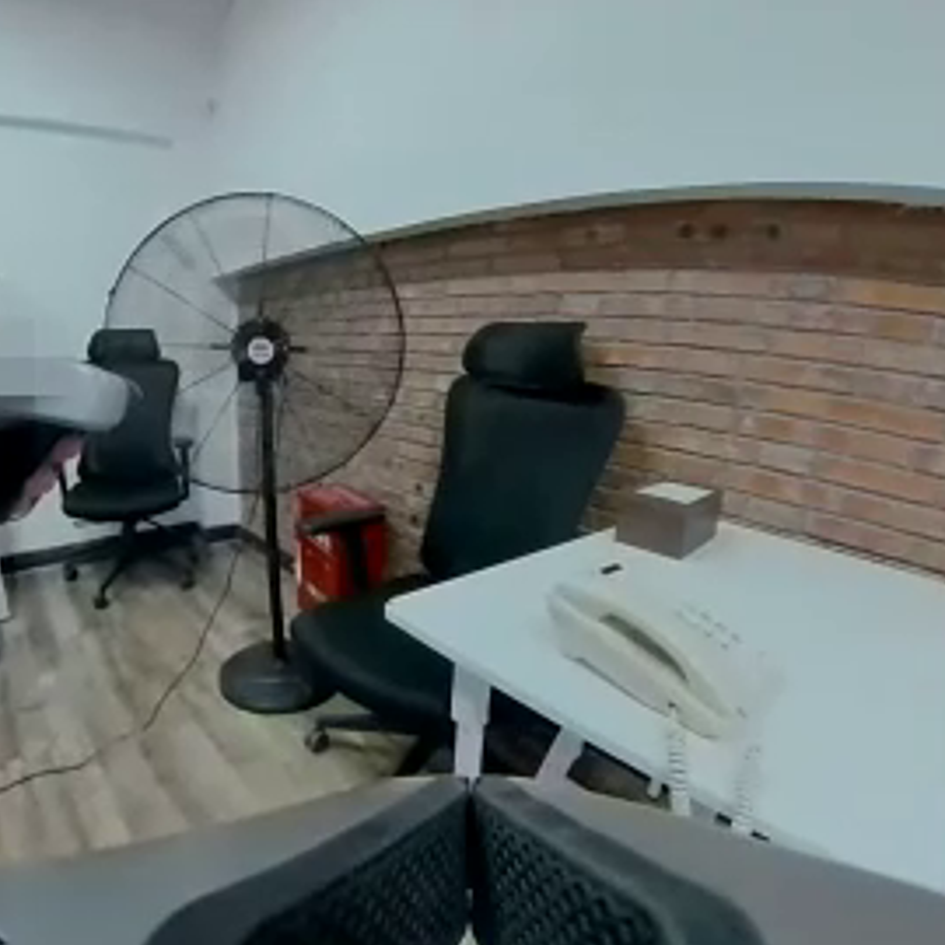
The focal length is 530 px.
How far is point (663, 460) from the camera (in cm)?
119.2
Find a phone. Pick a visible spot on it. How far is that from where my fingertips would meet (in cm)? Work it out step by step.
Where the fingertips would meet: at (436, 774), depth ≈ 10.7 cm
Phone: at (656, 649), depth ≈ 45.3 cm
Forward = object depth − fingertip depth = 45.3 − 10.7 = 34.6 cm
Right of the fingertips ≈ 17.4 cm
Down from the fingertips ≈ 5.8 cm
Distance = √(forward² + right² + down²) = √(34.6² + 17.4² + 5.8²) = 39.2 cm
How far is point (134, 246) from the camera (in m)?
2.241
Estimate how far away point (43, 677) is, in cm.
149.9
